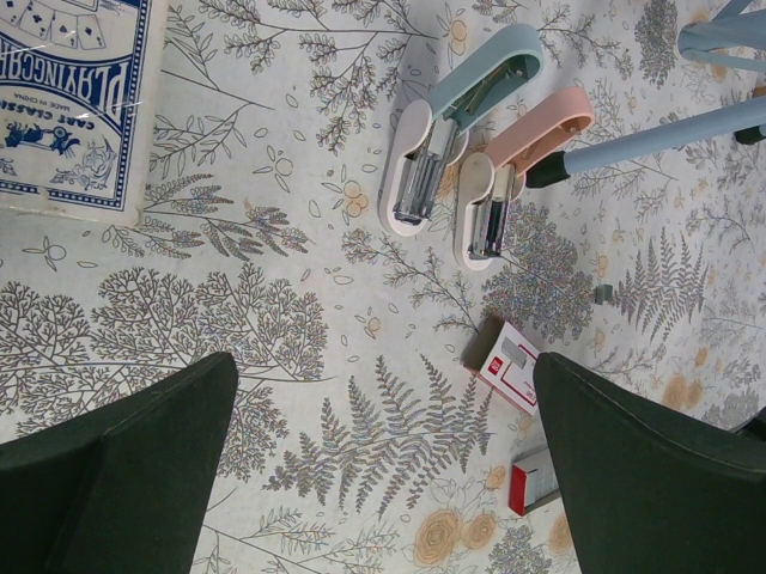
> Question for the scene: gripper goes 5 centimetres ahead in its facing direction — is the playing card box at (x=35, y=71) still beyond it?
Yes.
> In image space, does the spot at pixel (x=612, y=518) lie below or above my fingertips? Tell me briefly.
In the shot, the spot at pixel (x=612, y=518) is below the fingertips.
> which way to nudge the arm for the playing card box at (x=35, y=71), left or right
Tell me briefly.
Horizontally, the playing card box at (x=35, y=71) is offset from the gripper to the left.
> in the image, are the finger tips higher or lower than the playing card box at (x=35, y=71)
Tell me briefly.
In the image, the finger tips appear lower than the playing card box at (x=35, y=71).
